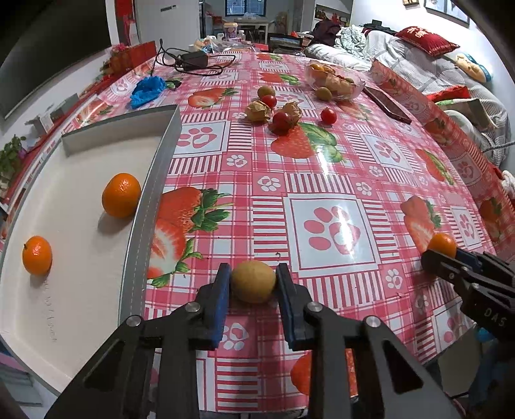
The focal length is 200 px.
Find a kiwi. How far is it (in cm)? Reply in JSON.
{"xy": [253, 281], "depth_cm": 10.3}
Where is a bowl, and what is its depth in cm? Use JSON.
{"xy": [335, 82], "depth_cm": 26.5}
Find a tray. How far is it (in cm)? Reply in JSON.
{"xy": [151, 193], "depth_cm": 13.4}
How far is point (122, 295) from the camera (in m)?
0.082
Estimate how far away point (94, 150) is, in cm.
19.7
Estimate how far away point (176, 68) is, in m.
0.388
